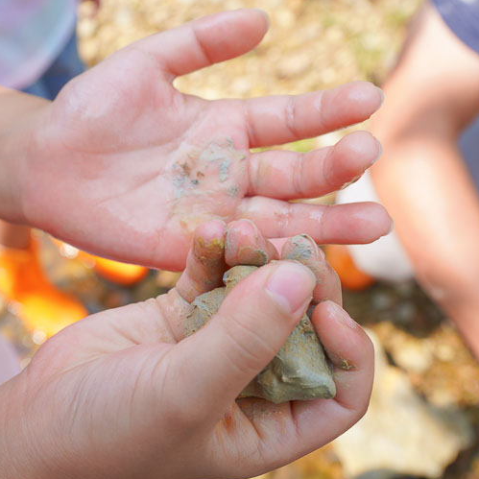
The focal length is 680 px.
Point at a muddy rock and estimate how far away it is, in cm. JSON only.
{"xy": [291, 359], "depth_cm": 25.5}
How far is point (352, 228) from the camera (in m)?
0.293
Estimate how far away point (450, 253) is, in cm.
42.1
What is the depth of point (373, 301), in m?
0.572
